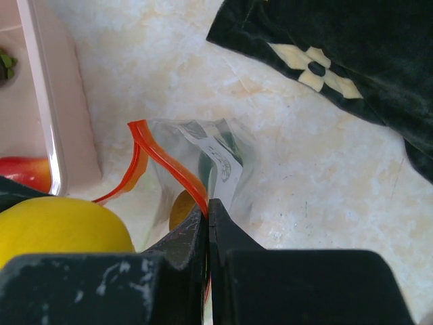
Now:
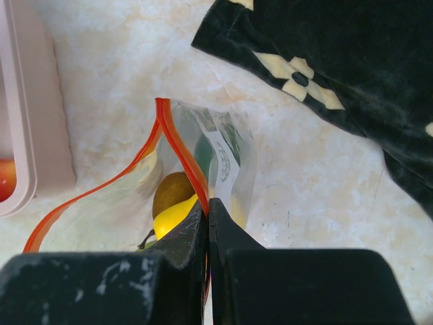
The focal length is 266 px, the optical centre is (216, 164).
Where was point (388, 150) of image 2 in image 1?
[409, 139]
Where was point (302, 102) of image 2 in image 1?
[319, 92]
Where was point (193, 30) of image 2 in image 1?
[208, 24]
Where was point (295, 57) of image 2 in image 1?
[311, 47]
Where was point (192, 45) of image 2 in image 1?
[207, 39]
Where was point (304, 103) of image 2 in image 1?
[321, 94]
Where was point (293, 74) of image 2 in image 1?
[309, 64]
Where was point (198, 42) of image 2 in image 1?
[213, 36]
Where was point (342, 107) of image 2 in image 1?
[361, 96]
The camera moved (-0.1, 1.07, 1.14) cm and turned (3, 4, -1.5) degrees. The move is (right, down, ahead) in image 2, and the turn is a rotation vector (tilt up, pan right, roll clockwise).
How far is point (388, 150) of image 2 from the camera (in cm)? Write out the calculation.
Same point in image 1: (409, 139)
Lens distortion: small
Without the rotation = (409, 139) rotated by (-3, -4, 1.5) degrees = (382, 158)
Parallax in y = 158 - 150 = 8 px, too small to triangulate
Depth by eye ≈ 36.3 cm
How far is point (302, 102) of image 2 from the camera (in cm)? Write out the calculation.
Same point in image 1: (319, 92)
Lens distortion: small
Without the rotation = (319, 92) rotated by (-3, -4, 1.5) degrees = (299, 111)
Parallax in y = 111 - 102 = 9 px, too small to triangulate
Depth by eye ≈ 41.0 cm
